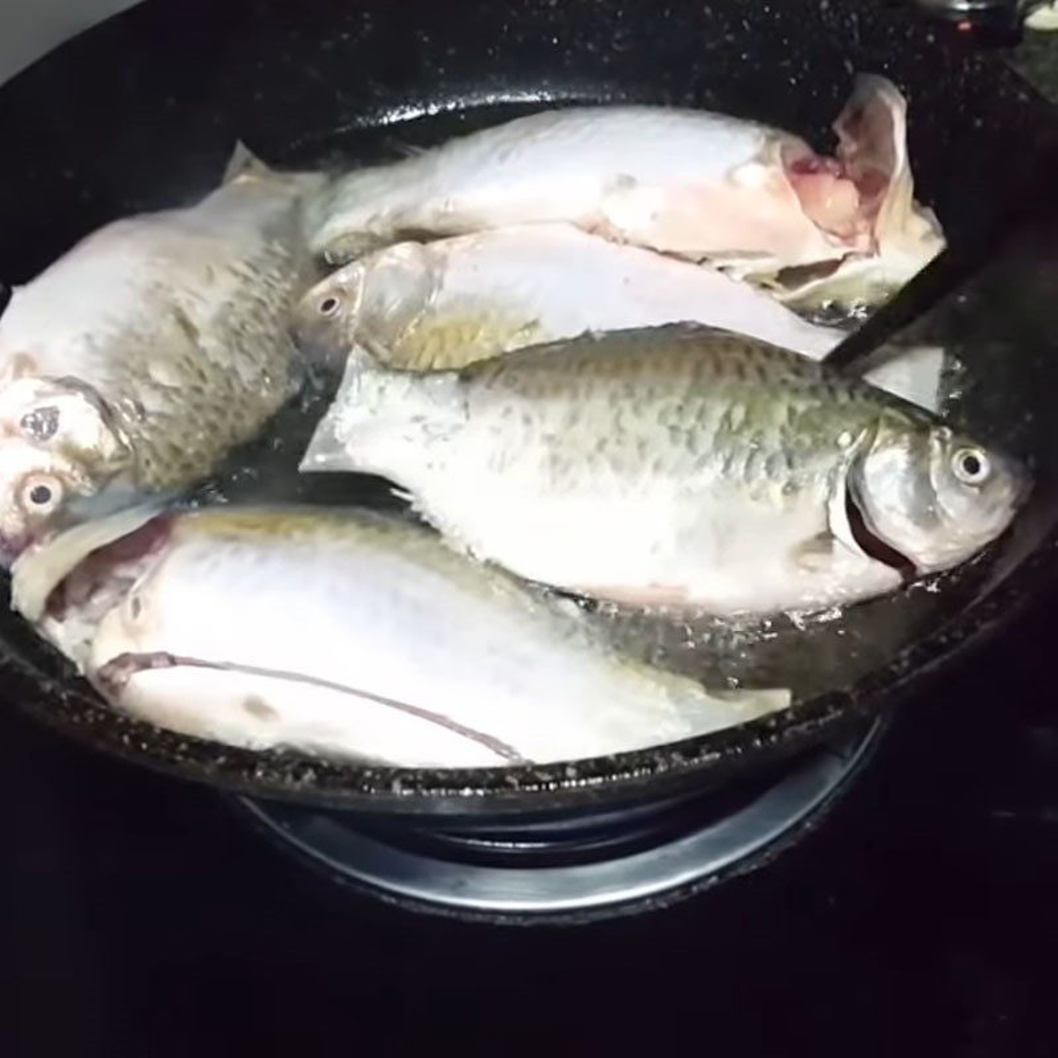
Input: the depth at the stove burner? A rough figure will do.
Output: 76 centimeters
